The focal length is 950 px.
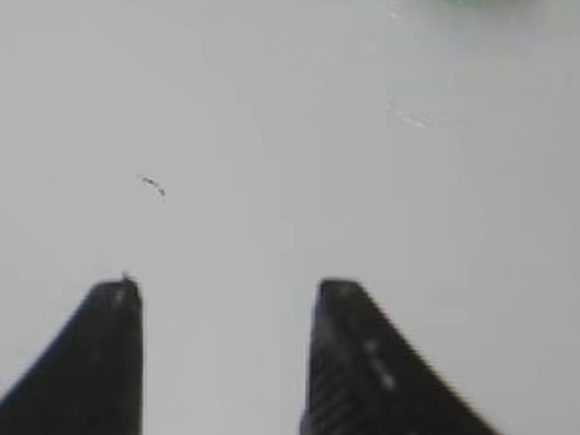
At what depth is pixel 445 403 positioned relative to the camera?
0.303 feet

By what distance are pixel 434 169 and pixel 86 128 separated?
15.2 cm

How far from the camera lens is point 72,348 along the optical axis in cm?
9.8

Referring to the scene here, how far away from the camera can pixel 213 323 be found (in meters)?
0.369

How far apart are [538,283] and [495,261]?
0.056 ft

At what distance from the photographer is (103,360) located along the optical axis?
0.314 feet

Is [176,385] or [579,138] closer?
[176,385]

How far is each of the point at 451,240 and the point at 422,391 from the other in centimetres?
30.3

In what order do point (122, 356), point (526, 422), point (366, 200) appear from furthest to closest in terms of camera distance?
point (366, 200) > point (526, 422) > point (122, 356)

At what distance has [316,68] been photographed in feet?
1.433

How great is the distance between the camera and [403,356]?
10.0 centimetres

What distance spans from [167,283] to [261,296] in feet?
0.123

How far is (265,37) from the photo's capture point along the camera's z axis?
0.446 meters

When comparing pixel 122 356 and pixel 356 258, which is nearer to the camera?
pixel 122 356

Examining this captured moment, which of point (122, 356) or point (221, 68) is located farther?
point (221, 68)

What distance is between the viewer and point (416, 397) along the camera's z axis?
93 mm

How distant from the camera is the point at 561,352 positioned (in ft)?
1.213

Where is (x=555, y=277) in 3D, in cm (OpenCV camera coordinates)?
(10.2, 2.2, 38.6)

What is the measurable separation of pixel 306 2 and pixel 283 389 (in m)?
0.195

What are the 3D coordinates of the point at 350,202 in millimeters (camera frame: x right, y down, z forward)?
(25, -7, 400)

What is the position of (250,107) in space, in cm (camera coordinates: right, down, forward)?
(-1.8, -4.9, 42.4)

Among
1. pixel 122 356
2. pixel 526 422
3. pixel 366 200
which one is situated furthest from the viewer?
pixel 366 200

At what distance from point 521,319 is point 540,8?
0.166 metres
